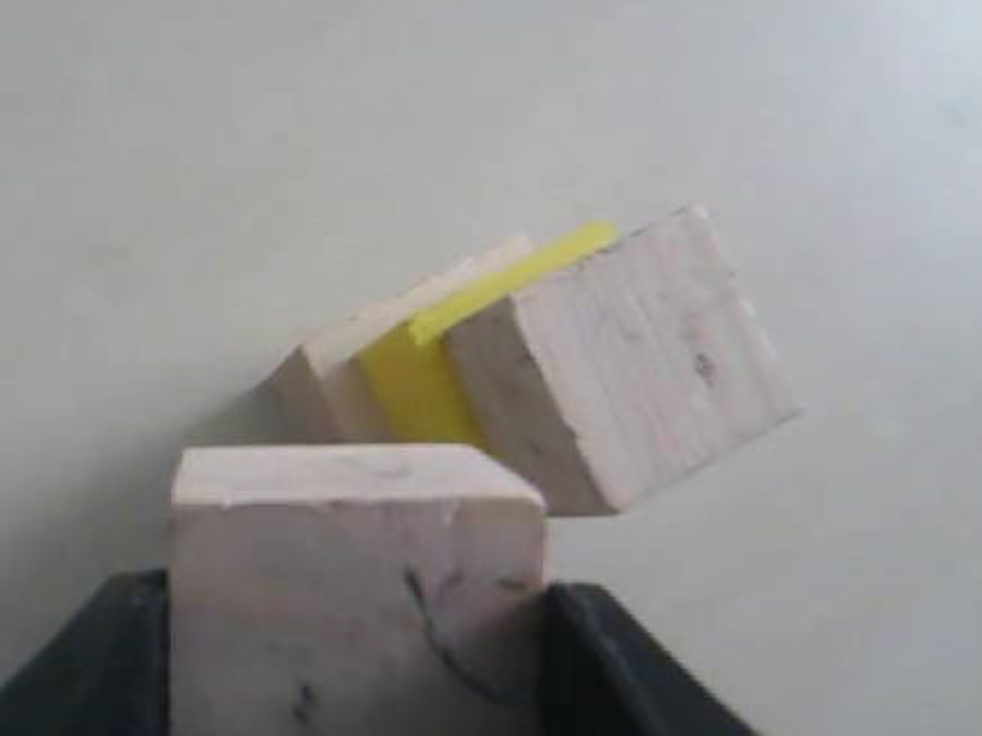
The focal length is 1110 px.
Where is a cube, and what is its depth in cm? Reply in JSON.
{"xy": [356, 584], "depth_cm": 11.3}
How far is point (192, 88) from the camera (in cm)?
41.3
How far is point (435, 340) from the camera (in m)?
0.268
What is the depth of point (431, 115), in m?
0.430
